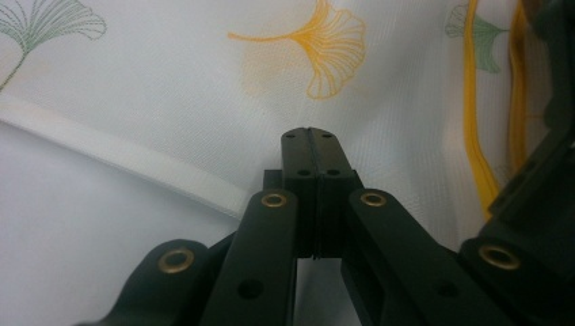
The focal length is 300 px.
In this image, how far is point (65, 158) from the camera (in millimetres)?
111

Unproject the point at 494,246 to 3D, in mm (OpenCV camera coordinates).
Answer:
(37, 15, 52)

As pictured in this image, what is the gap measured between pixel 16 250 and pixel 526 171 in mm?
154

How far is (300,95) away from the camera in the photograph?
0.395ft

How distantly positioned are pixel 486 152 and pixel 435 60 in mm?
47

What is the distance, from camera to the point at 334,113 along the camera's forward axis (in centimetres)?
11.9

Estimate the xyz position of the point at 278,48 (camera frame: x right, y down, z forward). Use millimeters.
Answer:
(-4, -50, 127)

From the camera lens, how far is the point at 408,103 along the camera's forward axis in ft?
0.406

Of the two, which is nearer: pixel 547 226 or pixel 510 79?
pixel 547 226

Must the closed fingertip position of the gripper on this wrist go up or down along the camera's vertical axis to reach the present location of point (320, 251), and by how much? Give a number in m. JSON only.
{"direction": "down", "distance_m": 0.020}

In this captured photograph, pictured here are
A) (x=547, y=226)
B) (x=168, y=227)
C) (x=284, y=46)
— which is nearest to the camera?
(x=547, y=226)

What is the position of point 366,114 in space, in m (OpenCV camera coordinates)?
(0.032, -0.020, 0.120)

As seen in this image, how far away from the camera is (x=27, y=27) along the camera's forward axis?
124 mm

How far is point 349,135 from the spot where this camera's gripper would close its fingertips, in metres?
0.020

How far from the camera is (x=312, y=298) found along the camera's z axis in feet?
0.309

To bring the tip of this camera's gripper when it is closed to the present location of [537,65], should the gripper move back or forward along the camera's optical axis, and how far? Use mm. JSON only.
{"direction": "forward", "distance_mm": 23}

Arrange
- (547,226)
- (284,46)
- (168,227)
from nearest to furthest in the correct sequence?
1. (547,226)
2. (168,227)
3. (284,46)

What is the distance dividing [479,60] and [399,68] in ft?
0.151

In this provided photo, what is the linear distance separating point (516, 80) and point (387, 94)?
0.220ft

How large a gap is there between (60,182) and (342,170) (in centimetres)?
10.4

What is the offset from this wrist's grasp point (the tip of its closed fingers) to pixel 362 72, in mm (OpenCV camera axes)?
(22, -40, 13)

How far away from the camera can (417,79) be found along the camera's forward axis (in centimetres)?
12.8

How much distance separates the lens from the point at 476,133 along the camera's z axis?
12.2 cm

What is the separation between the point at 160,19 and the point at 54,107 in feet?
0.184

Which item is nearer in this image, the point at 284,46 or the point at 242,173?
the point at 242,173

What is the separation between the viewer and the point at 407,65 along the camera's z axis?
0.129 meters
